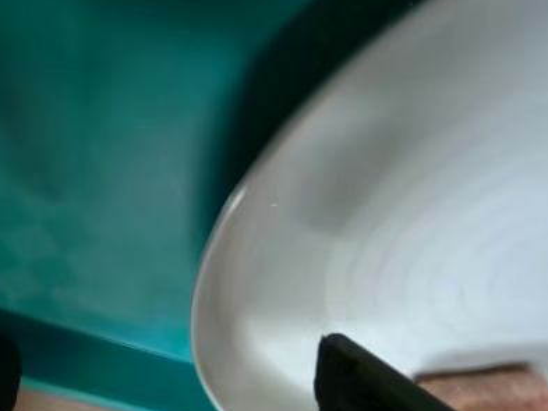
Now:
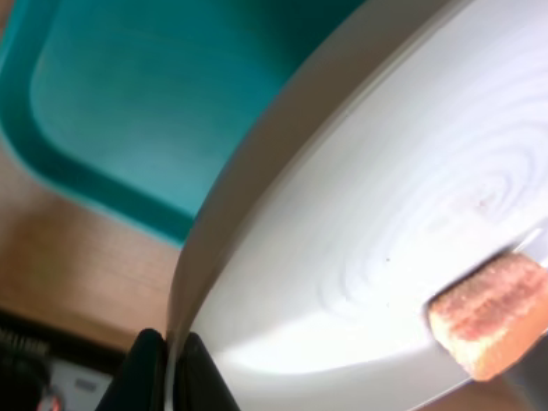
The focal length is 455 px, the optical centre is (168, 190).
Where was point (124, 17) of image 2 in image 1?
out of view
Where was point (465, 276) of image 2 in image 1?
moved
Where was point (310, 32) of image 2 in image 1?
[319, 12]
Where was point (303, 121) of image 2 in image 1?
moved
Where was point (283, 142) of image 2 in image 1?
moved
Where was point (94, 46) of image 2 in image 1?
out of view
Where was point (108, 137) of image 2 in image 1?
out of view
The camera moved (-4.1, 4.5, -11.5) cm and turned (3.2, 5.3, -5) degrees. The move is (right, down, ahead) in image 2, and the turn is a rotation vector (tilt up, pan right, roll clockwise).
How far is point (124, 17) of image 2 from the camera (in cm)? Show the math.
In image 1: out of view, so can't triangulate
Depth by eye: about 20.3 cm
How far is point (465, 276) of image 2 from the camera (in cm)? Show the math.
In image 1: it moved, so can't triangulate
Depth by eye: about 14.9 cm
